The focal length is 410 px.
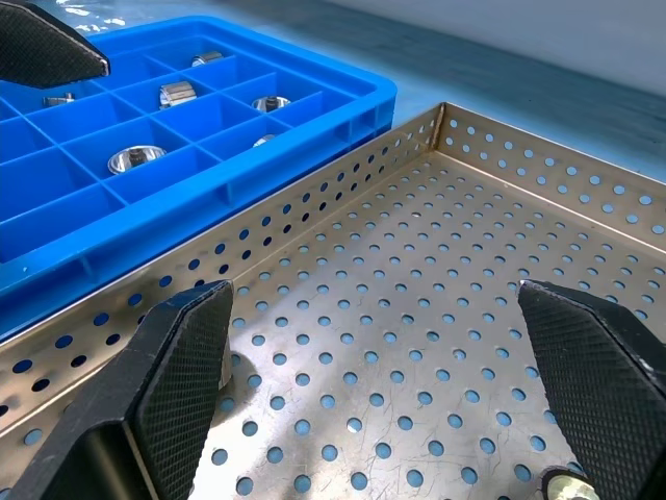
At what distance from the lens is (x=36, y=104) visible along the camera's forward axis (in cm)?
30.3

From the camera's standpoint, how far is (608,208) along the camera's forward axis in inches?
10.47

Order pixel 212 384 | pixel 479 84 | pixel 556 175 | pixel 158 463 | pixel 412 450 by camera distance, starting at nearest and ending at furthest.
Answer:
1. pixel 158 463
2. pixel 212 384
3. pixel 412 450
4. pixel 556 175
5. pixel 479 84

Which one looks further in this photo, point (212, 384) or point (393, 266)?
point (393, 266)

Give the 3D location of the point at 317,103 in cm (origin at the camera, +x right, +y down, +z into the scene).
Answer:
(-0.6, -11.1, 30.8)

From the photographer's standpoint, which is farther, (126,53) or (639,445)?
(126,53)

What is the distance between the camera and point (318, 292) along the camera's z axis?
22.1 centimetres

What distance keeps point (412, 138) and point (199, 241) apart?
18.1 cm

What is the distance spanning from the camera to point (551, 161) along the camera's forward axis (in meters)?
0.277

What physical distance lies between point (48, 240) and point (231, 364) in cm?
11.2

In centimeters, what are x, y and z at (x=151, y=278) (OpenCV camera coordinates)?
(-7.6, 1.2, 17.7)

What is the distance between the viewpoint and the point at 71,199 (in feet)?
0.663

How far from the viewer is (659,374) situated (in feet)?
0.207

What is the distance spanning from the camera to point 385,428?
169 mm

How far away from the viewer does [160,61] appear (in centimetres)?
35.7

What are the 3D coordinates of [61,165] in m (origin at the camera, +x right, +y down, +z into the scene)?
(-0.156, -0.051, 0.240)

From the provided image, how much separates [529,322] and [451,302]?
0.120 m

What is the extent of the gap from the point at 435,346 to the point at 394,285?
0.041 m

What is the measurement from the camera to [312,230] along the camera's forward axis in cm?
25.5

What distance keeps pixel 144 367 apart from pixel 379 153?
233 millimetres

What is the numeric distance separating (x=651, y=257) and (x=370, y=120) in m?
0.193

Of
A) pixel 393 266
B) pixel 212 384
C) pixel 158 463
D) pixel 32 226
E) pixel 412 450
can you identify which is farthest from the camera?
pixel 393 266

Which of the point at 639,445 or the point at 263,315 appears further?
the point at 263,315
